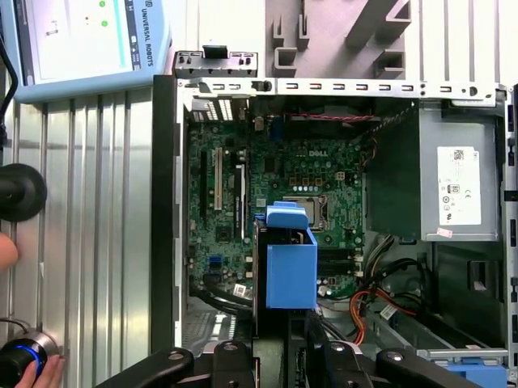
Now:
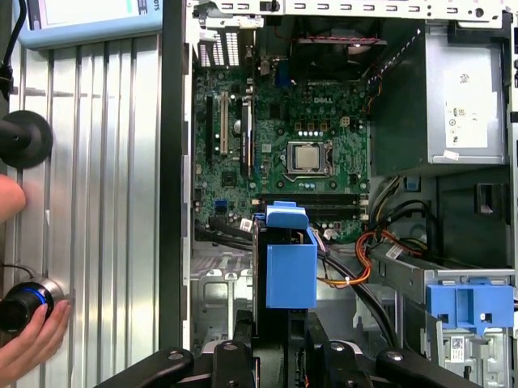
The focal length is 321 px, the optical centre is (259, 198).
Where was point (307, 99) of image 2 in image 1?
[302, 153]
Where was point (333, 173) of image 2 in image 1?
[327, 228]
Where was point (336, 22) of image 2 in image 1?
[329, 98]
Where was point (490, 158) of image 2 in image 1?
[483, 235]
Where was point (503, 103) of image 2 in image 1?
[497, 179]
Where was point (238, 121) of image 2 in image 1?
[232, 176]
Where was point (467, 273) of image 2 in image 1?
[460, 354]
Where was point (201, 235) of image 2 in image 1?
[195, 294]
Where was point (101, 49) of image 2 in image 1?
[95, 102]
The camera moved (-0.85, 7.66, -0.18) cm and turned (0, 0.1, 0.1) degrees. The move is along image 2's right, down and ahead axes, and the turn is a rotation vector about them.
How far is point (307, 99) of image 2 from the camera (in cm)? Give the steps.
In image 1: (302, 153)
Lens distortion: small
Corrected for the turn = (302, 153) rotated by (0, -0.1, -0.1) degrees = (301, 153)
Parallax in y = 153 - 99 = 54 px
Pixels from centre = 153 - 198 = -45 px
Depth = (focal length * move down - pixels from centre * move ahead) / parallax = (321 * 7.66 - (-45) * (-0.18)) / 54 = (2458.86 - 8.1) / 54 = 2450.76 / 54 = 45.4 cm
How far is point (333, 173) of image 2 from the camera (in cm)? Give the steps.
In image 1: (327, 228)
Lens distortion: small
Corrected for the turn = (327, 228) rotated by (0, -0.1, -0.1) degrees = (326, 228)
Parallax in y = 228 - 173 = 55 px
Pixels from centre = 228 - 198 = 30 px
Depth = (focal length * move down - pixels from centre * move ahead) / parallax = (321 * 7.66 - 30 * (-0.18)) / 55 = (2458.86 - (-5.4)) / 55 = 2464.26 / 55 = 44.8 cm
